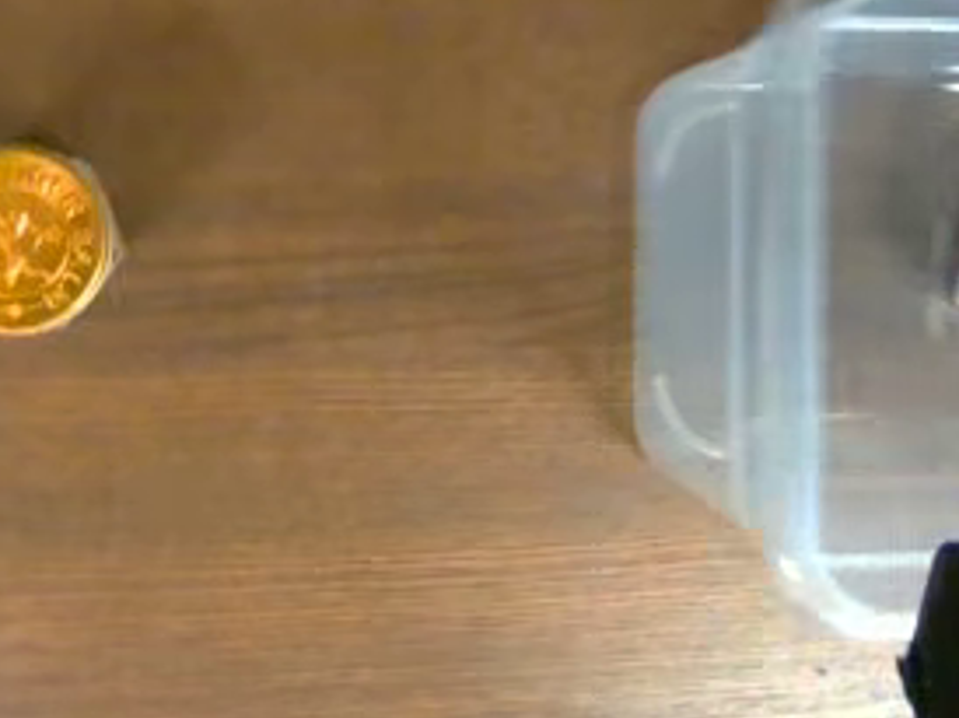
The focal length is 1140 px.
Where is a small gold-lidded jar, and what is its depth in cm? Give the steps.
Location: (15, 218)
Endpoints: (21, 145), (21, 334)
Apparent size = 334 - 145 = 189 px
Physical size ≈ 4.1 cm
Depth = focal length · physical size / apparent size = 1140 · 4.1 / 189 = 24.7 cm
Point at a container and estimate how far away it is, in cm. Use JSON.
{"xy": [873, 429], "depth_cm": 32.8}
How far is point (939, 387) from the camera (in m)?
0.331
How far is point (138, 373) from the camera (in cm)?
29.7
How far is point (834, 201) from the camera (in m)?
0.328
